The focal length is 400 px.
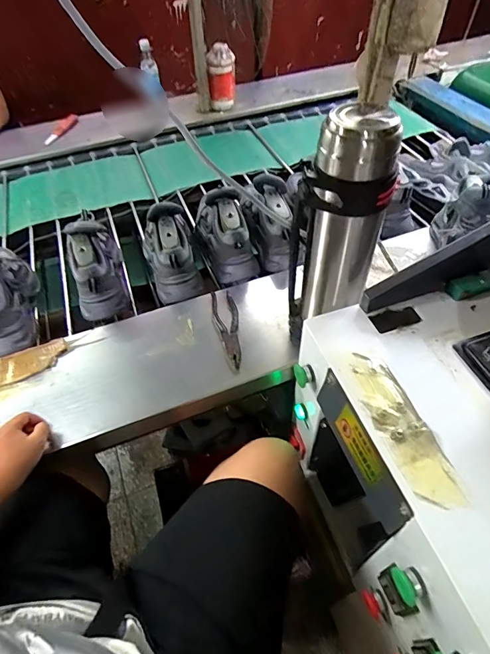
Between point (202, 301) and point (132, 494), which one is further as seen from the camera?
point (132, 494)

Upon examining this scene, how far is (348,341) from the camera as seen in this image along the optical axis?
1.940 ft

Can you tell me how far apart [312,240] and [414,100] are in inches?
61.81

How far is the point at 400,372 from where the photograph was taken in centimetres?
56.3

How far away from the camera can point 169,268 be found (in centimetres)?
85.8

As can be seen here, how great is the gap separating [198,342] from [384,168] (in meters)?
0.46

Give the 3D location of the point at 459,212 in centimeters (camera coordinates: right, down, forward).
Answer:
(44.9, -24.0, 83.9)

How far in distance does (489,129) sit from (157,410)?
1.61m

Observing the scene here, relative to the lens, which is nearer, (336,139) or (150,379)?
(336,139)

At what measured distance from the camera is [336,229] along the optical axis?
589 mm

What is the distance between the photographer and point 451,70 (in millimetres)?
1826

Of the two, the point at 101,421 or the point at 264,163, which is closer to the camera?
the point at 101,421

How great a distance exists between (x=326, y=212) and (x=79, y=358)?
53.7cm

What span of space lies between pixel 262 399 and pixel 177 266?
2.304 feet

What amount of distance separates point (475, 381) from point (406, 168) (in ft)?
2.83

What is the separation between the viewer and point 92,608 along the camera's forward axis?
48.2 centimetres

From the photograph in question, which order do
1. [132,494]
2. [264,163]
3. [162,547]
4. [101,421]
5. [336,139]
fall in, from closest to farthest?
1. [336,139]
2. [162,547]
3. [101,421]
4. [132,494]
5. [264,163]

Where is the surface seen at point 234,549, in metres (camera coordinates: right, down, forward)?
(-0.015, 0.333, 0.598)

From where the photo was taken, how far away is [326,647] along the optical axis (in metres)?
1.07

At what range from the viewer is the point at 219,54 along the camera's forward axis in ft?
4.64

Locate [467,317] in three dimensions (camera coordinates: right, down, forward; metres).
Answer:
(0.342, -0.015, 0.617)

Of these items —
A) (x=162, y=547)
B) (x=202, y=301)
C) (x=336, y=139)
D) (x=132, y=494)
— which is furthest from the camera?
(x=132, y=494)

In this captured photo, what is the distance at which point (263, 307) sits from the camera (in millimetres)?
869
